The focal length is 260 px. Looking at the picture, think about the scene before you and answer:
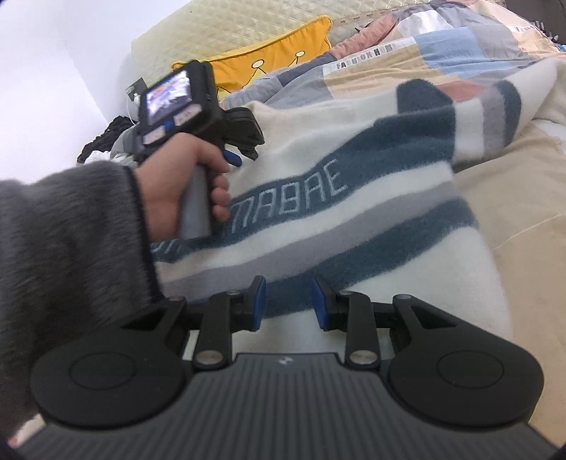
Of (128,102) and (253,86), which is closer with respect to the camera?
(253,86)

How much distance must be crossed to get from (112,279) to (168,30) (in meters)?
1.243

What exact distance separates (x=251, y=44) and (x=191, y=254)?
0.996m

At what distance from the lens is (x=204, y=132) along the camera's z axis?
235mm

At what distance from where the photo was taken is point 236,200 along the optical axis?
309 millimetres

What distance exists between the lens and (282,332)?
14.9 cm

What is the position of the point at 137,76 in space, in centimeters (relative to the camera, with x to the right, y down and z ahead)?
(-81.6, -77.4, 110.5)

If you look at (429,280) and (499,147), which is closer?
(429,280)

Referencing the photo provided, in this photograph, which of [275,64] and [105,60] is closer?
[275,64]

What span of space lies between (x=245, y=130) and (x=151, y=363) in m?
0.278

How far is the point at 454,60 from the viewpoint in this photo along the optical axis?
420 millimetres

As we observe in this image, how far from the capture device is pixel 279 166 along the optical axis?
1.064 feet

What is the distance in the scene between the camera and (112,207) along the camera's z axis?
13.7 centimetres

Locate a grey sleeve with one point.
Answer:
(53, 248)

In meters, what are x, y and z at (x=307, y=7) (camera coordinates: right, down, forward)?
(0.077, -0.826, 0.784)

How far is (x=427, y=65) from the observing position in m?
0.448

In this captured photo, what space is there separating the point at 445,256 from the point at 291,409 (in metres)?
0.112

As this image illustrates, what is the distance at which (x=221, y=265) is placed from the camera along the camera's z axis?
0.741 ft
